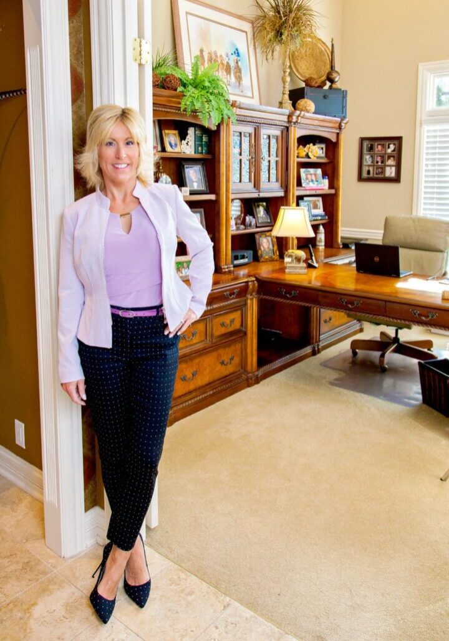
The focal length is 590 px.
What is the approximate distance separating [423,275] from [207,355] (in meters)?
1.81

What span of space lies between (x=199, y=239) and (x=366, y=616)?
1.48 meters

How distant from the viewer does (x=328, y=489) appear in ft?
9.73

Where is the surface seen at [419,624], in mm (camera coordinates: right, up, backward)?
(679, -1061, -2061)

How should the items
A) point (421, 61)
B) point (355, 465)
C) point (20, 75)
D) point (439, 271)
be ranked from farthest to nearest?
point (421, 61), point (439, 271), point (355, 465), point (20, 75)

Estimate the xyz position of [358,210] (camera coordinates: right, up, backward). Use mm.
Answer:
(1422, 1161, -6254)

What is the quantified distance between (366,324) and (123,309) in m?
4.38

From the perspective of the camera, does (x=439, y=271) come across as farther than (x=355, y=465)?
Yes

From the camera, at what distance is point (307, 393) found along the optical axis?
4.22 meters

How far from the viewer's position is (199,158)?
4.15 meters

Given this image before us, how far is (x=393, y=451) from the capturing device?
11.1ft

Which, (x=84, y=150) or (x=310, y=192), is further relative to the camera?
(x=310, y=192)

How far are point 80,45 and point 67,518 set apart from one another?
1815 millimetres

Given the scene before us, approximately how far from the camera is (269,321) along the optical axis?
524cm

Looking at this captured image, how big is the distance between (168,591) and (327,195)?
425 cm

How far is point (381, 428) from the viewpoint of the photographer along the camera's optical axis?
3686mm

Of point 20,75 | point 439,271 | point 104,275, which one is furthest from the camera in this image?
point 439,271

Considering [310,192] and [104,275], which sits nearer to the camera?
[104,275]

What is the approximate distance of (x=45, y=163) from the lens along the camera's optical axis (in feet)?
6.89

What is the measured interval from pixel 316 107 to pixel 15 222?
11.3ft

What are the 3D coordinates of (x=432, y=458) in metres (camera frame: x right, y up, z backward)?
(1.16, -0.77, -3.31)

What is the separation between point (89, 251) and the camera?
75.2 inches

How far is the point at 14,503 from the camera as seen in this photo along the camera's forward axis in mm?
2748
